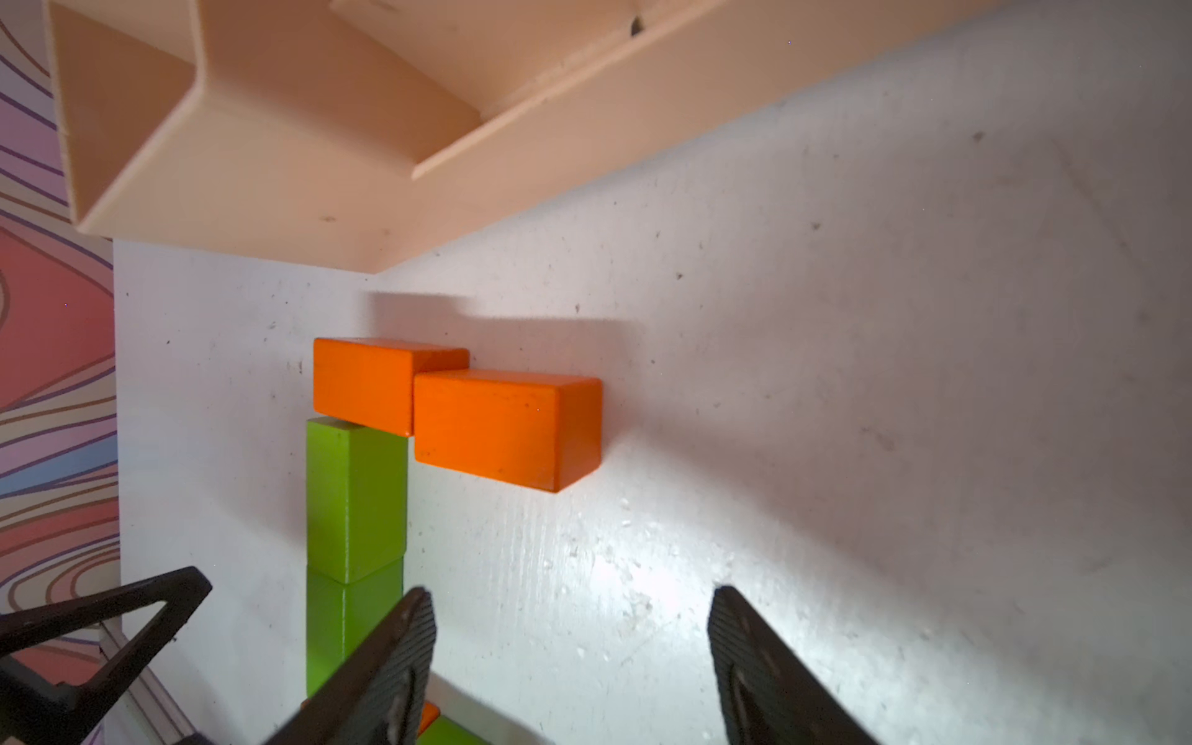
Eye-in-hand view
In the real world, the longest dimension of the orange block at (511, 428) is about 64 mm.
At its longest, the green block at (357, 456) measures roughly 62 mm.
